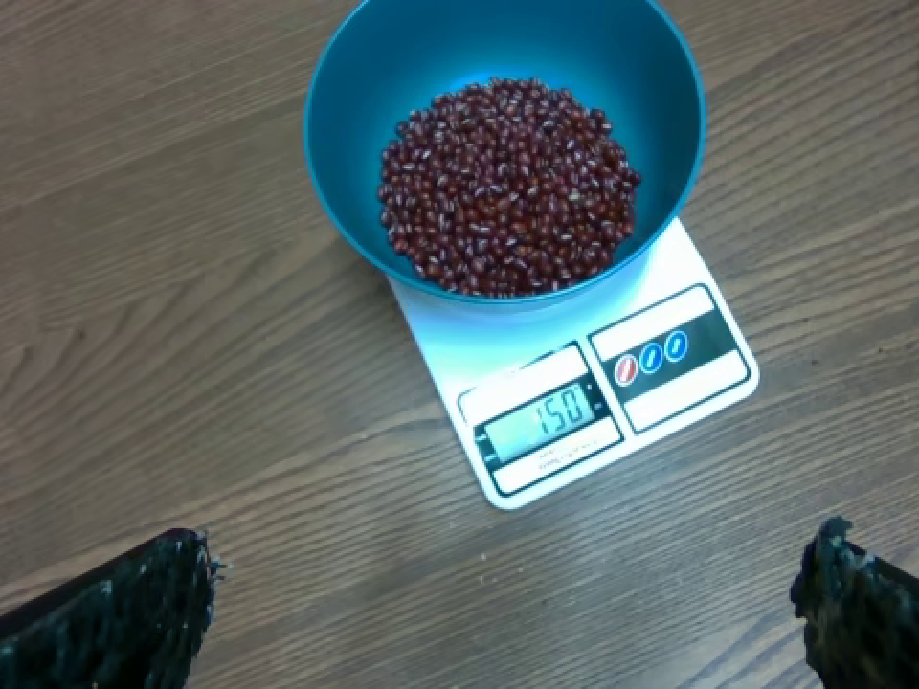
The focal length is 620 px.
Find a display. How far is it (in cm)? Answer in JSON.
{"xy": [556, 414], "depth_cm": 31.2}
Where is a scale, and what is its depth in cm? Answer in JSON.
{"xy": [577, 376], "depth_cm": 31.4}
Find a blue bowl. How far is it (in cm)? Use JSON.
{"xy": [410, 48], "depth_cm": 30.4}
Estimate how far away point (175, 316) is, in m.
0.350
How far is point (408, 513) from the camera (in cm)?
32.0
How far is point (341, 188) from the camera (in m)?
0.279
